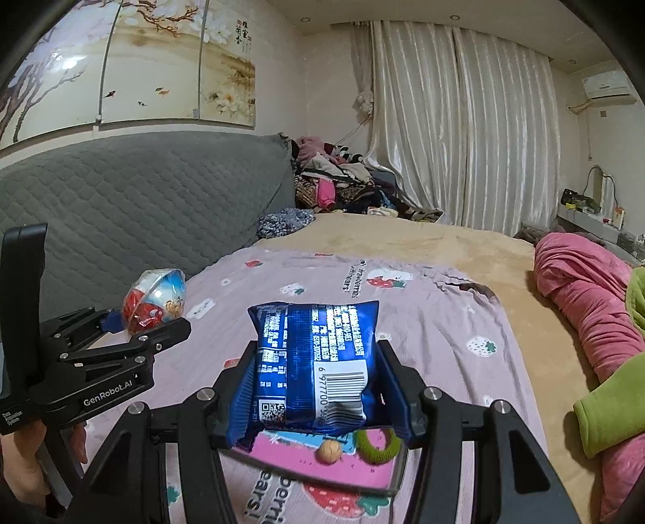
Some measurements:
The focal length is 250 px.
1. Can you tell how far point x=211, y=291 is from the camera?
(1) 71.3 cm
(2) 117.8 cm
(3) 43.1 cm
1
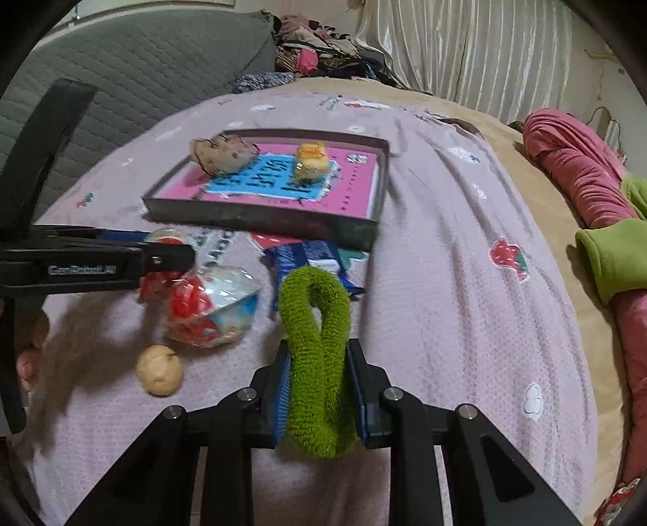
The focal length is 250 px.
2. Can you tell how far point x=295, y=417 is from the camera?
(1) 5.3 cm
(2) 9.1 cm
2
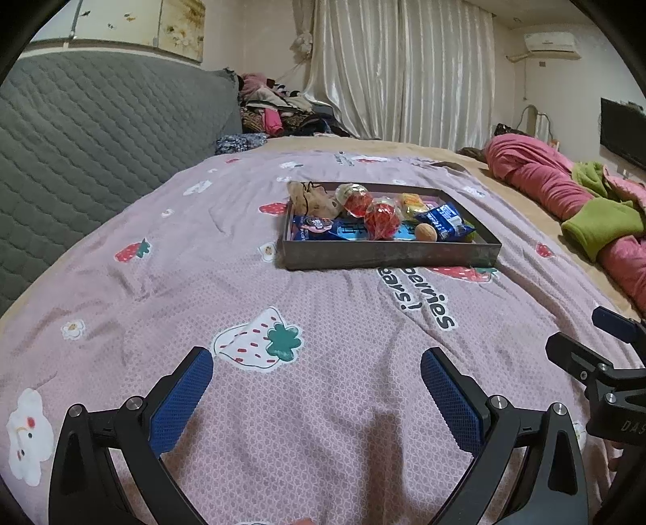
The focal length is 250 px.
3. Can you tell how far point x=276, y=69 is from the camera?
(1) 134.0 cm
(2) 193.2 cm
2
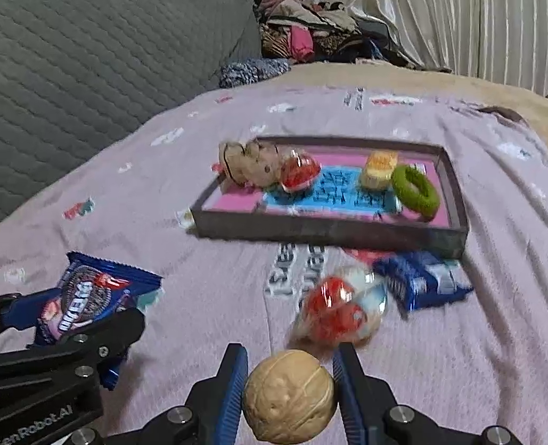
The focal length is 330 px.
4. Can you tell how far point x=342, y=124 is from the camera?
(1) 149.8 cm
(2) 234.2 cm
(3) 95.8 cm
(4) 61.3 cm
4
